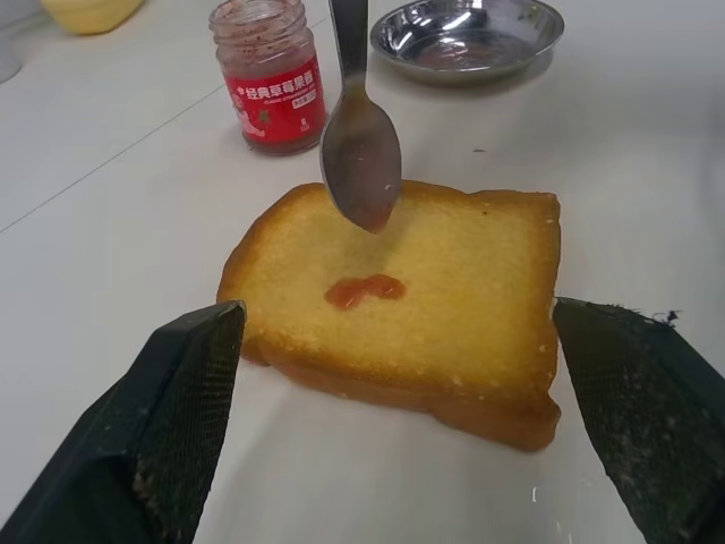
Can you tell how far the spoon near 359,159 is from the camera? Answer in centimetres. 14.9 centimetres.
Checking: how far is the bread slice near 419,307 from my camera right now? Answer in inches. 6.5 inches.
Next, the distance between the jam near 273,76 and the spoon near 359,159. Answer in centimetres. 13.7 centimetres.
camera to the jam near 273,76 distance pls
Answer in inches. 9.9 inches.
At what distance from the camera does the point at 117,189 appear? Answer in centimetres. 29.4 centimetres.
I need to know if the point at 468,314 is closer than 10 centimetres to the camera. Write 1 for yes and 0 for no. 0
